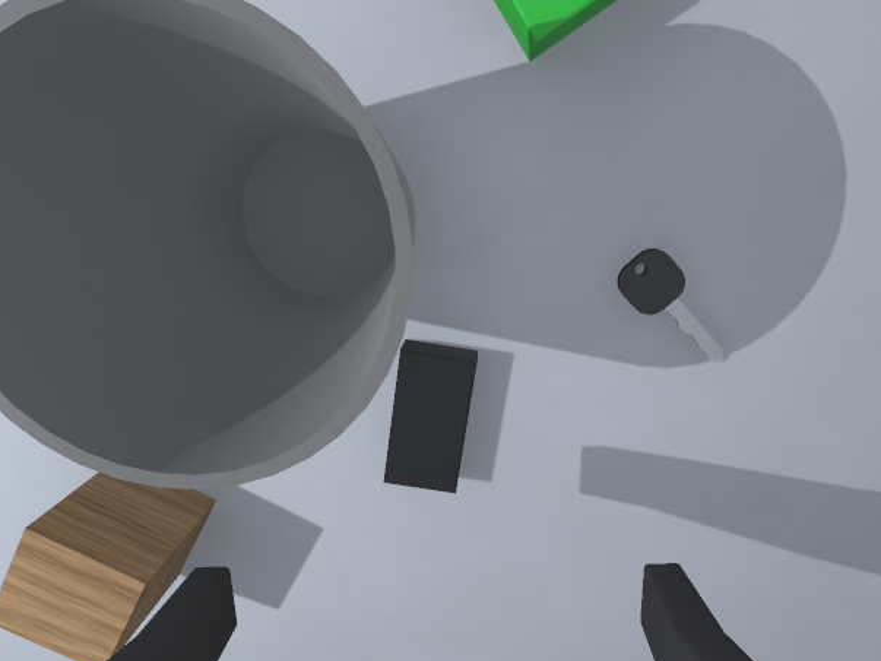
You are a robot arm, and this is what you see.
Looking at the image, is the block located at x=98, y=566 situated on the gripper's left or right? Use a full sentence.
With the gripper as reference, the block located at x=98, y=566 sits to the left.
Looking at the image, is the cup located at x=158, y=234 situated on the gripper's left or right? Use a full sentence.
With the gripper as reference, the cup located at x=158, y=234 sits to the left.
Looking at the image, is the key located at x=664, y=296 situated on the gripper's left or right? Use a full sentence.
With the gripper as reference, the key located at x=664, y=296 sits to the right.
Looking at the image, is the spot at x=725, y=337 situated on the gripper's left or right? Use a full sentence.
With the gripper as reference, the spot at x=725, y=337 sits to the right.
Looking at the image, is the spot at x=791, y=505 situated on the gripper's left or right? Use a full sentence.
With the gripper as reference, the spot at x=791, y=505 sits to the right.
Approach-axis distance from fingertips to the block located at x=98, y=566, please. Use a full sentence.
Moving straight along its axis, the tool tip reaches the level of the block located at x=98, y=566 after 0.048 meters.
